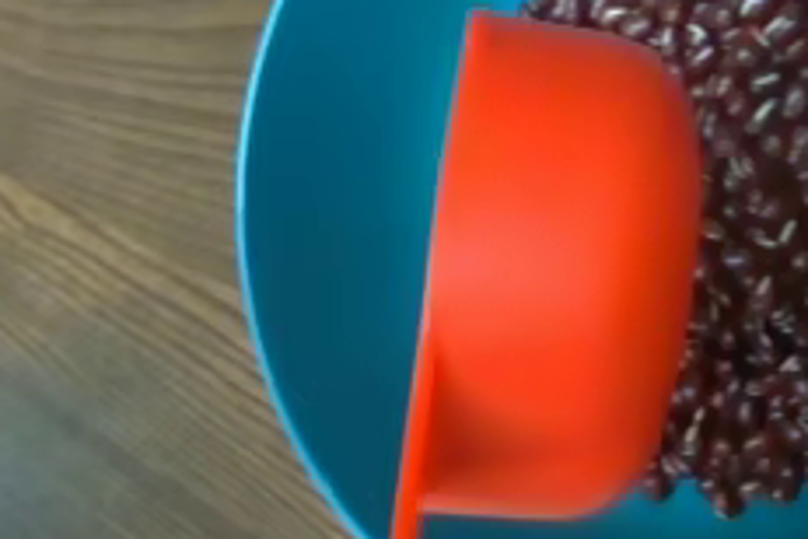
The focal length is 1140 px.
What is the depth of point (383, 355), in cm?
25.4
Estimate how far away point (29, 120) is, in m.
0.436
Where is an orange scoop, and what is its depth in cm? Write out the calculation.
Pixel: (557, 299)
Endpoints: (419, 347), (668, 381)
Span in the image = sqrt((668 - 419)**2 + (381 - 347)**2) = 251 px
Actual span ~ 2.8 cm
Depth = focal length * actual span / span in the image = 1140 * 2.8 / 251 = 12.7 cm
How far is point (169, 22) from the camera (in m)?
0.392
